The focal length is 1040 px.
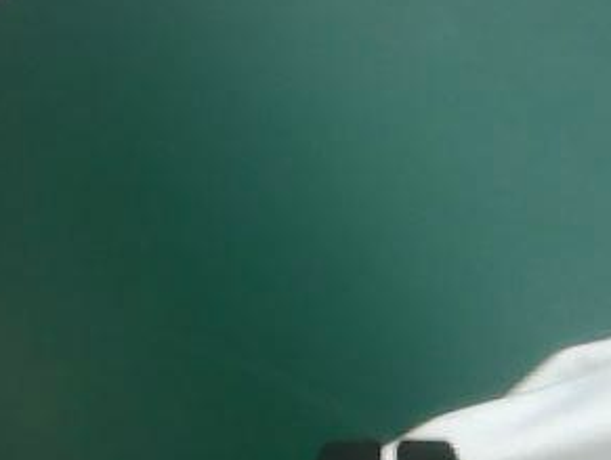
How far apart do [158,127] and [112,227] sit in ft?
0.161

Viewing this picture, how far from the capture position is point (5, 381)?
0.452m

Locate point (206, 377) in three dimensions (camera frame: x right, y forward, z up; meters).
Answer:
(-0.040, 0.423, -0.059)

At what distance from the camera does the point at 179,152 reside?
1.508 feet

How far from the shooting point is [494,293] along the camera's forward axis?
39.5cm

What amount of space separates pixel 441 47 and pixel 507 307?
0.117m

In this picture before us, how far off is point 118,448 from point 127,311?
57 millimetres

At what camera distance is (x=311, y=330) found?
1.359 feet

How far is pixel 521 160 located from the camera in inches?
16.08

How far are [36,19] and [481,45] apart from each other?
216 mm

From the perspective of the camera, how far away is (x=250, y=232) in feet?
1.432

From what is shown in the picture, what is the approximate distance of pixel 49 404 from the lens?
0.441 m

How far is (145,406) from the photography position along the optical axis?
16.83 inches

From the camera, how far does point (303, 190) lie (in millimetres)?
435

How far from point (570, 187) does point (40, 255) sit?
0.230 m

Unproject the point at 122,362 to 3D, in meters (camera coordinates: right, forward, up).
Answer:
(-0.075, 0.437, -0.055)

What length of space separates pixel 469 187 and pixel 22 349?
0.663 ft

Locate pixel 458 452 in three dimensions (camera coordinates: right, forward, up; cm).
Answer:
(5.6, 37.8, -8.2)
